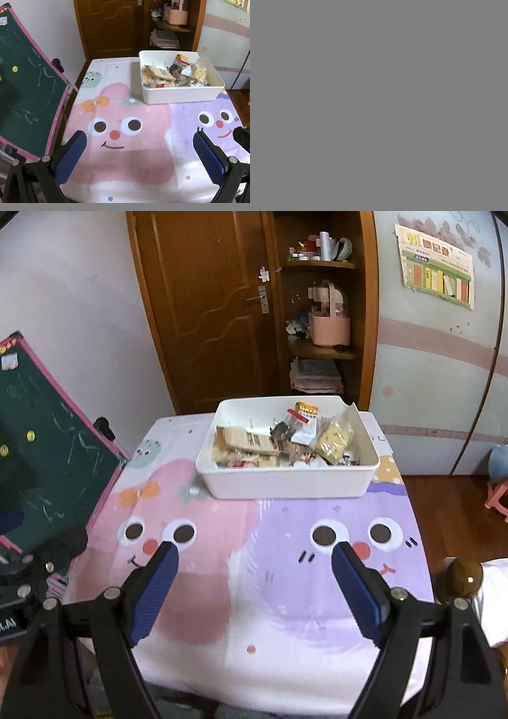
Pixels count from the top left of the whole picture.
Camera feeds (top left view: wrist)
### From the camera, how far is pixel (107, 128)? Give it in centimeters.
It's roughly 40.6 cm from the lens.

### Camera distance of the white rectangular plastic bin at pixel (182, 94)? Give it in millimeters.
The white rectangular plastic bin at pixel (182, 94) sits about 396 mm away.

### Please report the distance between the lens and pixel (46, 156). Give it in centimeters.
Estimated at 7.1 cm.

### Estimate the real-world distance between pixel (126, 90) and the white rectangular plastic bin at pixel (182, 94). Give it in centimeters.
roughly 22.0 cm

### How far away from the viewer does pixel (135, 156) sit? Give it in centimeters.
33.8 cm.

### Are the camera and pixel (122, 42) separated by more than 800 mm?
Yes

